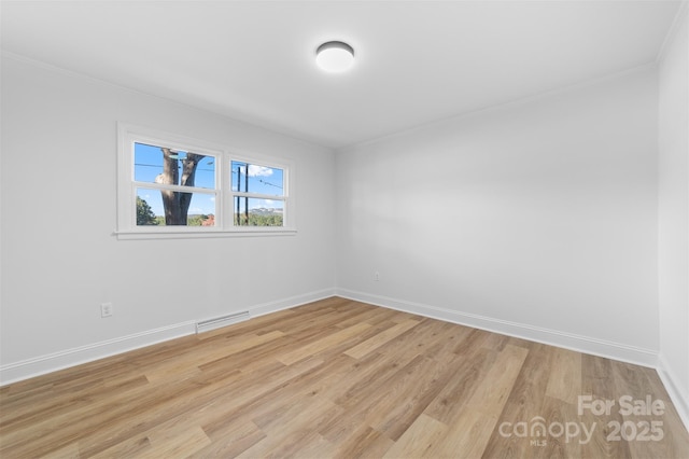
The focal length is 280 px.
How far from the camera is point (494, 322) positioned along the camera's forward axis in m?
3.11

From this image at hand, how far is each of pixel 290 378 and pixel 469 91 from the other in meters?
3.14

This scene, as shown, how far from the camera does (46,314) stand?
2.29 metres

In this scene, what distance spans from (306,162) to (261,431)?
11.8ft

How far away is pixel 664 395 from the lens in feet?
6.25

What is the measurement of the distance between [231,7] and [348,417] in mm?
2667

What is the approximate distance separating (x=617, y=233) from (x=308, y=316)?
3.36 meters

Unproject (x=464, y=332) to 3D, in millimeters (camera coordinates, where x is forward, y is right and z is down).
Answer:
(3088, 1346, 1153)

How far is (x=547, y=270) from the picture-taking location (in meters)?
2.79

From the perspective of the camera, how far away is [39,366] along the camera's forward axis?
223 centimetres

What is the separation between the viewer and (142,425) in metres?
1.66

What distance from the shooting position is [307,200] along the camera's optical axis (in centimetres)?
445

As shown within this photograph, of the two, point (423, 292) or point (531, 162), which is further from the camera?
point (423, 292)

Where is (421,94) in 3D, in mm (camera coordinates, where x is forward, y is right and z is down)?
(2859, 799, -1403)

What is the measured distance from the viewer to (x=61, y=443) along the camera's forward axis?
152 centimetres

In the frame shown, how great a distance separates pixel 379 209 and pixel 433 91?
1.85 metres

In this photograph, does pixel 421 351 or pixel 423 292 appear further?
pixel 423 292

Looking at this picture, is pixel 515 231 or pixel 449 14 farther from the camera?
pixel 515 231

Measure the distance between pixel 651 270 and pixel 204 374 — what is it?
3.83 meters

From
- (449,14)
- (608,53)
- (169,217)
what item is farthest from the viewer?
(169,217)

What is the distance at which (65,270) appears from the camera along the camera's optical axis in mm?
2369

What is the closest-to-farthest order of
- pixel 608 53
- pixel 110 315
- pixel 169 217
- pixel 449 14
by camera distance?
pixel 449 14
pixel 608 53
pixel 110 315
pixel 169 217

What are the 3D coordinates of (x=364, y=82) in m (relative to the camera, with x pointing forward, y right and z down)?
(2.62, 0.19, -1.40)
